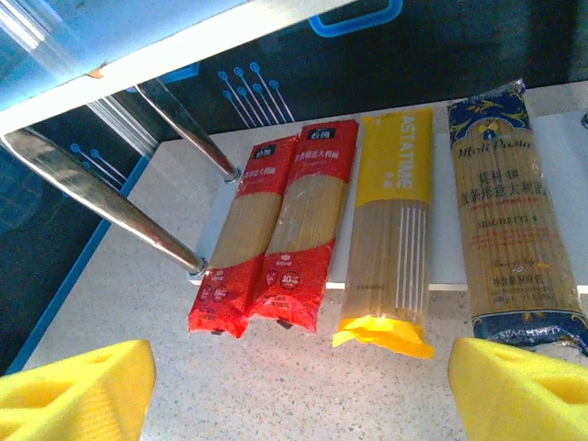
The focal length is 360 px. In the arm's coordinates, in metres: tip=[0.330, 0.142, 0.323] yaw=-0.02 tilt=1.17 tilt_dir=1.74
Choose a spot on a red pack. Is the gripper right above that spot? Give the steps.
Red pack: at (225, 293)
Going straight down, the gripper lands: below the picture
Offset right in the picture ≈ -0.187 m
Offset up in the picture ≈ 0.162 m
Picture right, in the arm's axes = (cos(yaw), sin(yaw)) = (cos(-0.02), sin(-0.02)) = (1.000, -0.020)
Picture up, in the arm's axes = (-sin(yaw), cos(yaw)) = (0.020, 1.000)
Move = offset right · picture right + offset up · picture up = -0.187 · (1.000, -0.020) + 0.162 · (0.020, 1.000) = (-0.184, 0.166) m
Goal = tip + move = (0.330, 0.142) + (-0.184, 0.166) = (0.146, 0.308) m
Length of the move = √((-0.184)² + 0.166²) = 0.248 m
Lined up (within 0.02 m)? 0.248 ≥ 0.02, so no
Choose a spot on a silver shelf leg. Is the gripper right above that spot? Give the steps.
Silver shelf leg: at (33, 149)
Going straight down, the gripper lands: below the picture
Offset right in the picture ≈ -0.254 m
Offset up in the picture ≈ 0.216 m
Picture right, in the arm's axes = (cos(yaw), sin(yaw)) = (cos(-0.02), sin(-0.02)) = (1.000, -0.020)
Picture up, in the arm's axes = (-sin(yaw), cos(yaw)) = (0.020, 1.000)
Move = offset right · picture right + offset up · picture up = -0.254 · (1.000, -0.020) + 0.216 · (0.020, 1.000) = (-0.250, 0.221) m
Goal = tip + move = (0.330, 0.142) + (-0.250, 0.221) = (0.080, 0.363) m
Length of the move = √((-0.250)² + 0.221²) = 0.334 m
Lined up (within 0.02 m)? 0.334 ≥ 0.02, so no
